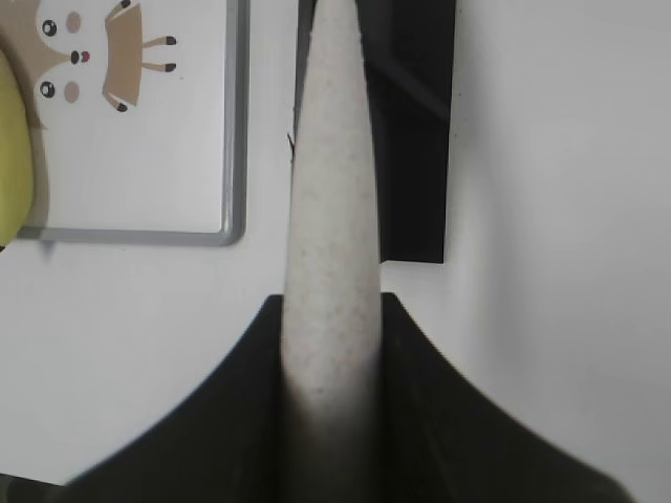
lens-to-spot at (37, 209) distance: 0.319 metres
lens-to-spot at (451, 58) distance: 0.266 metres
lens-to-spot at (515, 236) distance: 0.265 metres
lens-to-spot at (120, 53) distance: 0.305 metres
lens-to-spot at (284, 434) distance: 0.090 metres
lens-to-spot at (45, 27) distance: 0.315 metres
the spot at (608, 468) depth (from camera): 0.258 metres
the spot at (451, 58) distance from the spot at (284, 434): 0.226 metres
